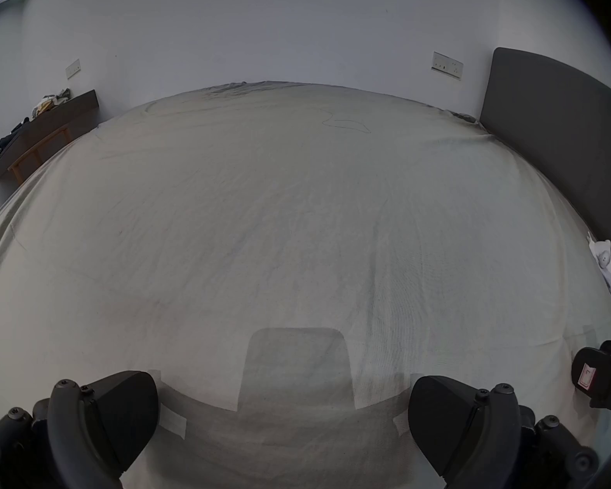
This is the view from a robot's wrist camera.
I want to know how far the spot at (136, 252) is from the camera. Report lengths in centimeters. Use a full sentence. Along the camera's viewing axis, the spot at (136, 252) is 13.1 centimeters out.
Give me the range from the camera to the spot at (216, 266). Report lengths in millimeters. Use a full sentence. Measured from the camera, the spot at (216, 266) is 127 millimeters away.
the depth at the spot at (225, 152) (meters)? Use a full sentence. In camera coordinates, the spot at (225, 152) has a depth of 0.245 meters.
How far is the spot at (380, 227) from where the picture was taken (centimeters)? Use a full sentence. In camera coordinates, the spot at (380, 227) has a depth of 16.0 centimeters.
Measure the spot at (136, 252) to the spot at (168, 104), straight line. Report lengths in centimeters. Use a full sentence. distance from the spot at (136, 252) to the spot at (168, 104) is roughly 85.7 centimeters
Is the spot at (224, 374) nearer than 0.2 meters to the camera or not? yes
